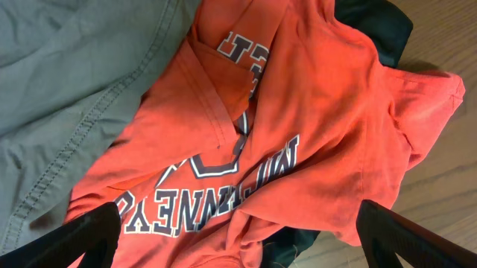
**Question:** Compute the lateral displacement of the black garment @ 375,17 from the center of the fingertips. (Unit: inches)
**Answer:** right by 5.5

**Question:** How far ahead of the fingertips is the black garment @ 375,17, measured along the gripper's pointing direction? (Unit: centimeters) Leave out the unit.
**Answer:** 20.0

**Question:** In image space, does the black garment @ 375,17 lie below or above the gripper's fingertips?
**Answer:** above

